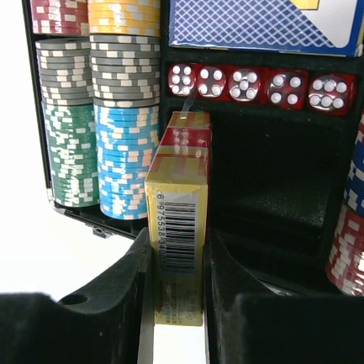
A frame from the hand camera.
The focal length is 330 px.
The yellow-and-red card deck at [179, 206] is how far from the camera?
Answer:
Its depth is about 111 mm.
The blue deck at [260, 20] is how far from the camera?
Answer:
Its depth is about 148 mm.
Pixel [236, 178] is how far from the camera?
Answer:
Its depth is about 199 mm.
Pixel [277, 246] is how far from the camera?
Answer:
Its depth is about 180 mm.
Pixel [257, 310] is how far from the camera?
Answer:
Its depth is about 33 mm.
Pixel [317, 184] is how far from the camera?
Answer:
Its depth is about 175 mm.
